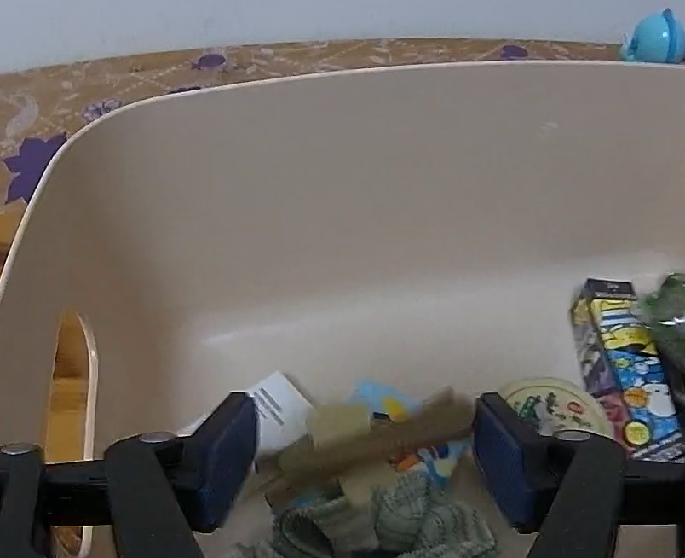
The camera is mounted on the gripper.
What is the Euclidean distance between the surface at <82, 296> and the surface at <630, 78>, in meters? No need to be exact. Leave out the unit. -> 0.22
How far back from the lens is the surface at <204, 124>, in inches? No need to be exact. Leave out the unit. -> 8
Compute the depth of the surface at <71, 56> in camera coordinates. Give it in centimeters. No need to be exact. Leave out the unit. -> 48
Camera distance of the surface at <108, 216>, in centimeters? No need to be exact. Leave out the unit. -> 21
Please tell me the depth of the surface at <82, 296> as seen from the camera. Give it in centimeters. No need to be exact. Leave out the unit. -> 20
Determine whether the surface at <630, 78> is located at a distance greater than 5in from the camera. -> yes
